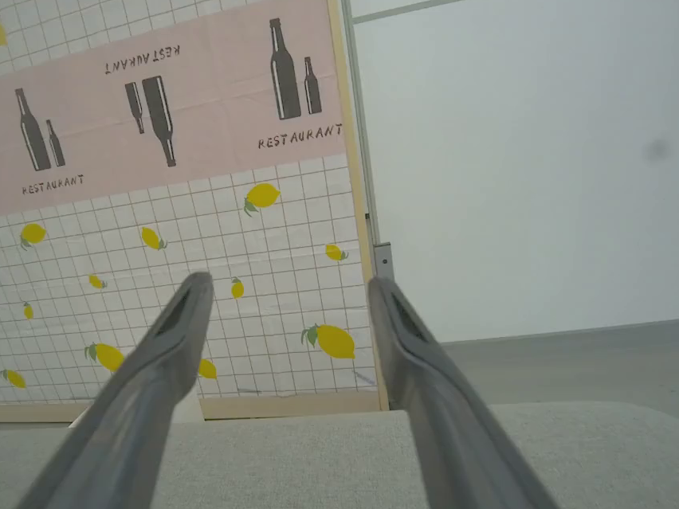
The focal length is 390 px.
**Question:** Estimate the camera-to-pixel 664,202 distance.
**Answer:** Approximately 34.6 inches.

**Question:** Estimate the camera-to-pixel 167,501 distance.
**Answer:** Approximately 12.0 inches.

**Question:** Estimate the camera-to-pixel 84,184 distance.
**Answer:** Approximately 29.4 inches.

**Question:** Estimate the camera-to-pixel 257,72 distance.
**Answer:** Approximately 26.9 inches.

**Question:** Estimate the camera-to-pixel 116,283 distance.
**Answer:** Approximately 31.7 inches.

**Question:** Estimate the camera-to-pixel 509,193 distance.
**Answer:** Approximately 34.8 inches.

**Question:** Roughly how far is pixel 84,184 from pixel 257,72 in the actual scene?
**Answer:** Approximately 16.9 inches.

